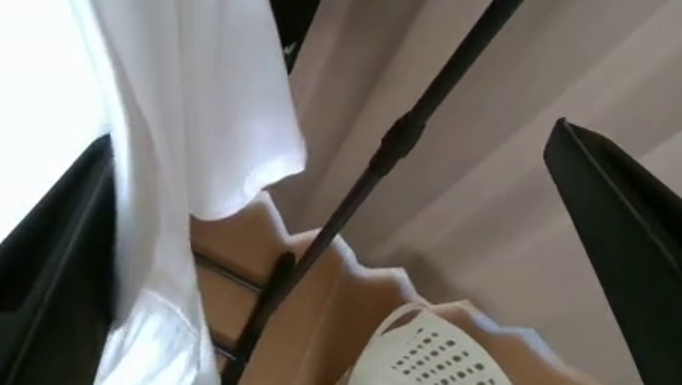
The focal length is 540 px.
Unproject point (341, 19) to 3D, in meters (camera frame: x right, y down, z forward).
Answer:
(0.001, -0.270, 0.839)

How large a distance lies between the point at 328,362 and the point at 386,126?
63.5 cm

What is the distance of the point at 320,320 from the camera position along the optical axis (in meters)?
1.36

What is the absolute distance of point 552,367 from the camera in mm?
1514

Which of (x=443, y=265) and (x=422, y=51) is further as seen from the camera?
(x=443, y=265)

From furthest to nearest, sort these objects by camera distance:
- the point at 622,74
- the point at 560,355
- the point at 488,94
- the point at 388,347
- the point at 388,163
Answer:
the point at 560,355 → the point at 388,347 → the point at 488,94 → the point at 622,74 → the point at 388,163

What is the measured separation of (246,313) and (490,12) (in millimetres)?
1025

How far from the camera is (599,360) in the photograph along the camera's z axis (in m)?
1.39

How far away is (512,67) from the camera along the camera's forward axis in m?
0.81

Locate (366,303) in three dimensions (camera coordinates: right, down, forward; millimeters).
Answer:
(66, 284, 1421)

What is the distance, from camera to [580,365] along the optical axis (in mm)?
1446

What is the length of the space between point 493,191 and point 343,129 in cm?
30.5

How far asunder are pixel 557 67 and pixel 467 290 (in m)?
0.72

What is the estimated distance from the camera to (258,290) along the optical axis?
1.33 metres

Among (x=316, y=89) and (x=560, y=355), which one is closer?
(x=316, y=89)

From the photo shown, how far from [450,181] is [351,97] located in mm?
258

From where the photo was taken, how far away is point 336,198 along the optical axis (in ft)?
3.98

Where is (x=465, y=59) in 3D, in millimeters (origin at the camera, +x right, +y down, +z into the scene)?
(108, -116, 476)

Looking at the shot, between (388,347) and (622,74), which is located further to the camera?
(388,347)

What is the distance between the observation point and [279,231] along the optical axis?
1426mm

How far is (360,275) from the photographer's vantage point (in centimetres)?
144.9

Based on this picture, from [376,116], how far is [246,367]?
0.66m

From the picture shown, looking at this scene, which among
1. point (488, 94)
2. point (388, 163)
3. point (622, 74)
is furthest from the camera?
point (488, 94)
